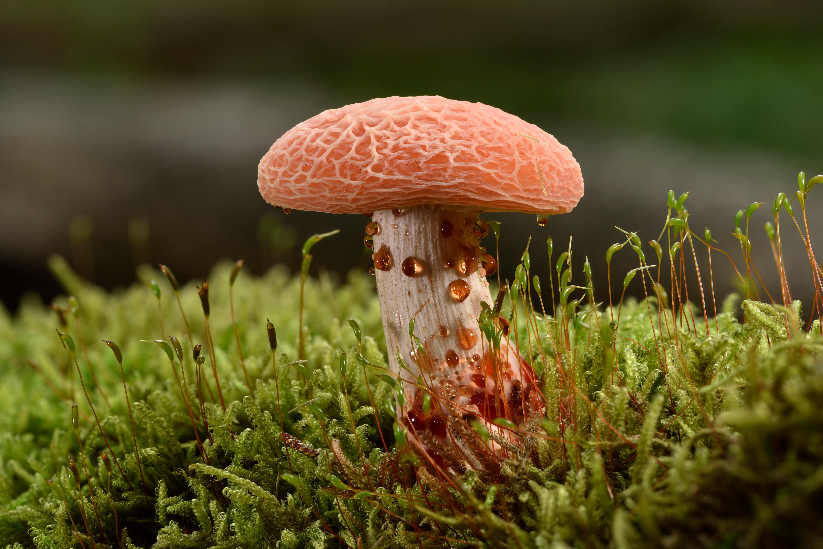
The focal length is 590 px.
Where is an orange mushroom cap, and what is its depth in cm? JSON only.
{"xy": [418, 160], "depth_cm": 6.3}
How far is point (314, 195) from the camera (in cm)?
6.7
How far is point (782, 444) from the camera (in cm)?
4.4
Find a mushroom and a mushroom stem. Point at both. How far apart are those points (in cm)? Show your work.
Mushroom: pixel (430, 230), depth ≈ 7.4 cm
Mushroom stem: pixel (443, 321), depth ≈ 7.4 cm
Difference across the image ≈ 1.2 cm
Depth difference = 7.4 − 7.4 = 0.0 cm
Distance = √(difference across the image² + depth difference²) = √(1.2² + 0.0²) = 1.2 cm
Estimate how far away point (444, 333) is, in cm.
7.4
